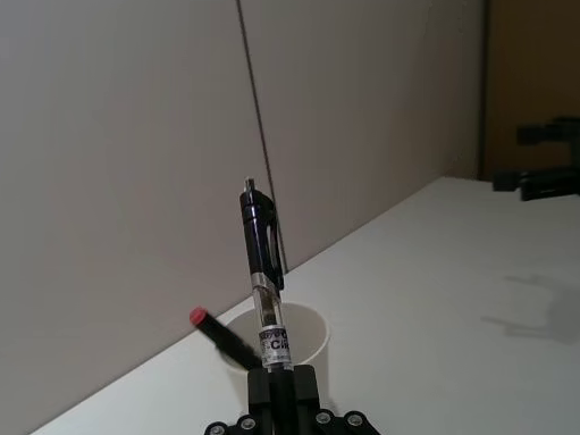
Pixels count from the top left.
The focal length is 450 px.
> What's the depth to the brown panel at [557, 57]?
[a] 0.48 m
[b] 0.78 m
[b] 0.78 m
> Ranking the spot at [366, 0] and the spot at [535, 315] by distance from the camera, which comes out farther?
[a] the spot at [366, 0]
[b] the spot at [535, 315]
[a] the spot at [366, 0]
> How far back from the lens is the spot at [338, 61]?
[a] 0.20 m
[b] 0.64 m
[c] 1.14 m
[d] 0.35 m
[b] 0.64 m
> Could you estimate how far the spot at [401, 124] is from the camera?
[a] 0.49 m
[b] 0.77 m
[c] 0.31 m
[d] 0.20 m
[b] 0.77 m
> Camera-to-spot at [528, 159] range?
[a] 0.90 m
[b] 0.60 m
[a] 0.90 m
